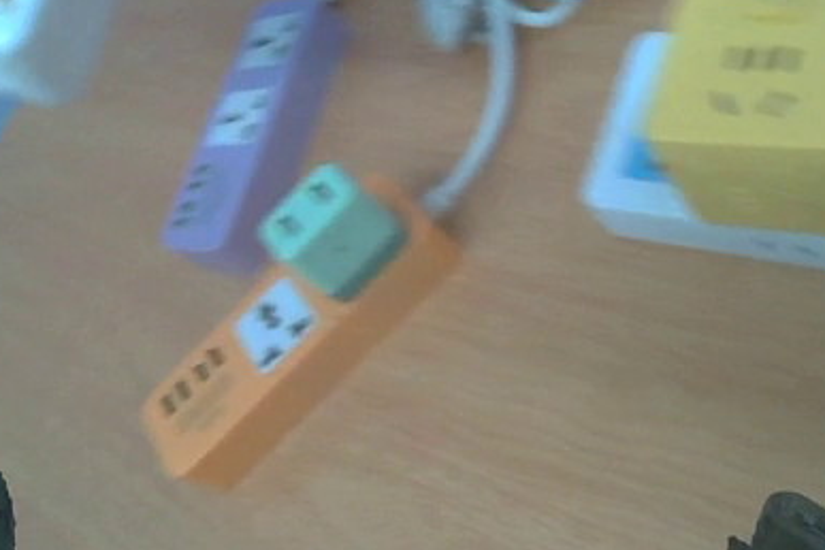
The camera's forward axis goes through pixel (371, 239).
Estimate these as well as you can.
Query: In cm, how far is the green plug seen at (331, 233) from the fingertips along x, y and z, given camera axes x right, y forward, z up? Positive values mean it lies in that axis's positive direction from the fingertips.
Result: (-1.6, 22.4, 3.6)
